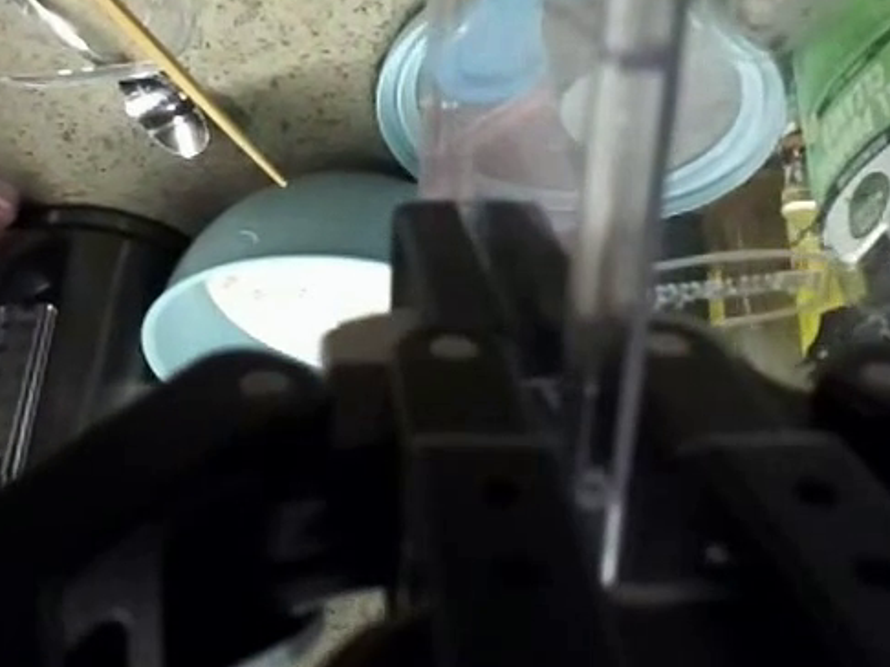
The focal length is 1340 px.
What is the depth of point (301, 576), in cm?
12.4
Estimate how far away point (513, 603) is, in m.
0.09
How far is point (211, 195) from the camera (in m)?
0.78
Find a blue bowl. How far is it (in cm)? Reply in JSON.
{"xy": [323, 218], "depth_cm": 65.7}
